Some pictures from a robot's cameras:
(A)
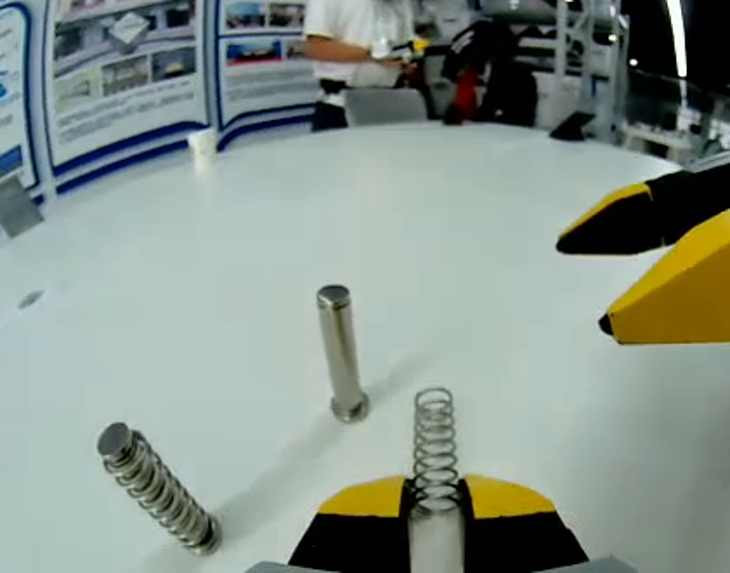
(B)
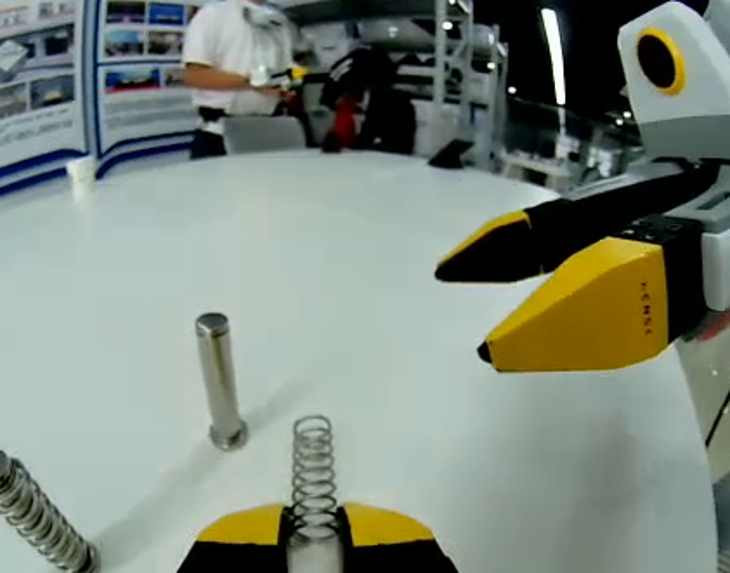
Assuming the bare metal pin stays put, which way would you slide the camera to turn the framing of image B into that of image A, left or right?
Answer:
left
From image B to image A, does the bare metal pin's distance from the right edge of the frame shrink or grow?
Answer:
shrink
